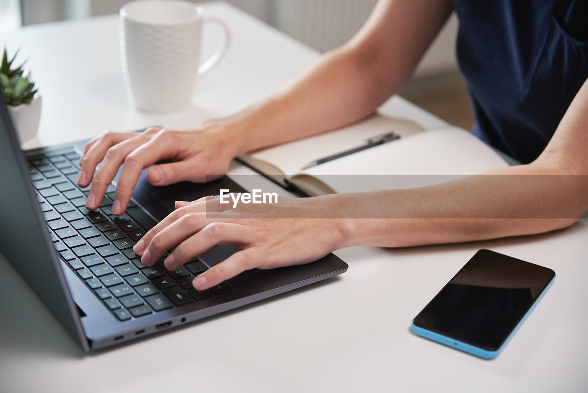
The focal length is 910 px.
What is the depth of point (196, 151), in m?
0.95
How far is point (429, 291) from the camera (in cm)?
80.8
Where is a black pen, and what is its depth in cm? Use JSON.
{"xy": [357, 149], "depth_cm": 102.9}
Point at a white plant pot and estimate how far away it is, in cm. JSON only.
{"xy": [25, 118], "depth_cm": 99.7}
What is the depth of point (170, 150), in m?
0.93
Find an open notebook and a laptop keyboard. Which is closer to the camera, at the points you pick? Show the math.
Open notebook: at (375, 159), depth ≈ 96.7 cm
Laptop keyboard: at (108, 244), depth ≈ 80.9 cm
Comparison: 80.9 < 96.7
Answer: laptop keyboard
